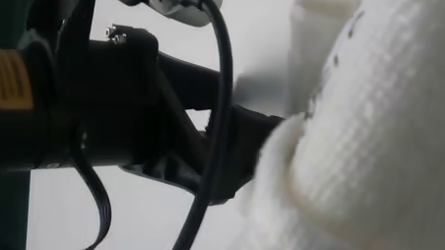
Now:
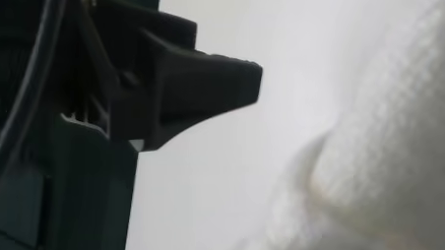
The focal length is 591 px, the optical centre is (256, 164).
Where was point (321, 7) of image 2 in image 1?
hidden
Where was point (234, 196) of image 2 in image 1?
[119, 183]
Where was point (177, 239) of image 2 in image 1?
[73, 232]
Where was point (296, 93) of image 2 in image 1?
hidden
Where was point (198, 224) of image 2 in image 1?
[90, 215]
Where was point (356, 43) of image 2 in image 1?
[204, 34]
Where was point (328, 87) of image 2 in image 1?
hidden
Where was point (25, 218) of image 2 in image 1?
out of view
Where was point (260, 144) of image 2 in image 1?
hidden
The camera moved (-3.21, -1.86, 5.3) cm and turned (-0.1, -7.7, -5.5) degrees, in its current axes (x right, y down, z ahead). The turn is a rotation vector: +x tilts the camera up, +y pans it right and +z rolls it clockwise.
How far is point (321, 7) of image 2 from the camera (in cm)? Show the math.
In image 1: hidden, so can't triangulate
Estimated depth ≈ 39.1 cm
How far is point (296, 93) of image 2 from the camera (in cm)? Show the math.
In image 1: hidden, so can't triangulate
Estimated depth ≈ 40.7 cm
